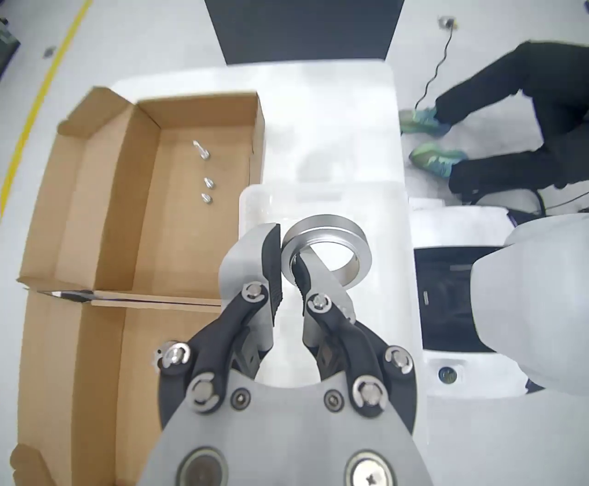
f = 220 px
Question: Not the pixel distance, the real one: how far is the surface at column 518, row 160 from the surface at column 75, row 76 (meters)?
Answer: About 2.560 meters

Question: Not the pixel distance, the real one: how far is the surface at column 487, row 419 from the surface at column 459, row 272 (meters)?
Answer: About 0.690 meters

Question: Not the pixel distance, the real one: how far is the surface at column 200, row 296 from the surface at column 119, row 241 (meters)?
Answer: About 0.153 meters

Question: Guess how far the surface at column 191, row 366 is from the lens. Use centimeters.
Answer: About 7.1 centimeters

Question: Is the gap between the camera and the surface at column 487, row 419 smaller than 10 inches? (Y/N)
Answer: N

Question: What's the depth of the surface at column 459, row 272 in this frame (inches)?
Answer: About 26.4 inches

